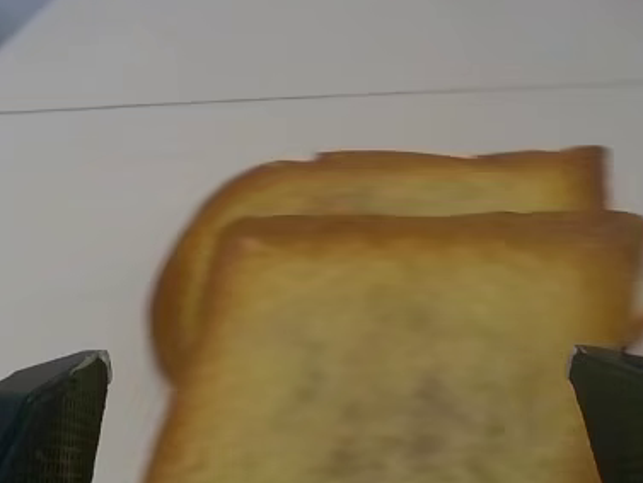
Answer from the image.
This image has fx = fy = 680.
<question>Need to know if point (625, 429) is further from the camera than point (498, 244).</question>
<answer>No</answer>
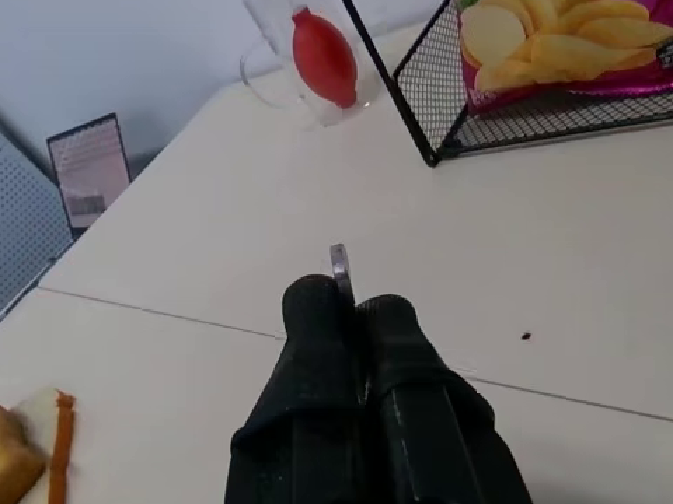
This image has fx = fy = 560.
<question>Need to know if point (100, 398) is further from the camera than point (534, 14).</question>
<answer>Yes</answer>
